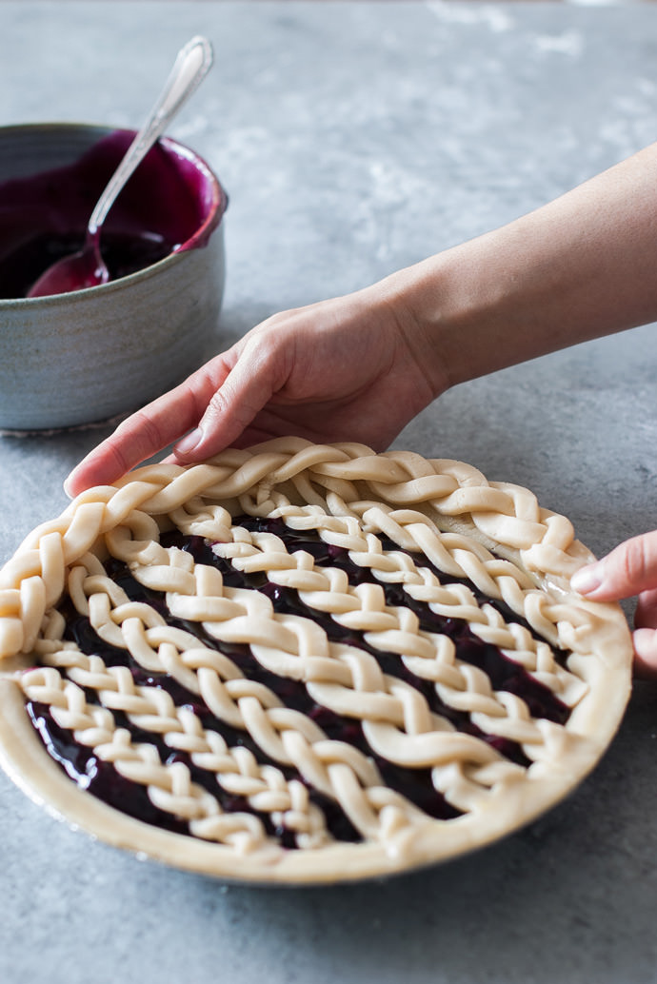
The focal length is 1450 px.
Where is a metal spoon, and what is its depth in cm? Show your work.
Location: (138, 149)
Opposite edges: (57, 293), (205, 39)
Span in pixels = √((205 - 57)² + (293 - 39)²) = 294 px
Real span ≈ 13.5 cm
Depth = focal length × real span / span in pixels = 1450 × 13.5 / 294 = 66.6 cm
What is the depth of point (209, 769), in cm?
45.8
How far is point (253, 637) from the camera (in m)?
0.484
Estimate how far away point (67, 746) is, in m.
0.464
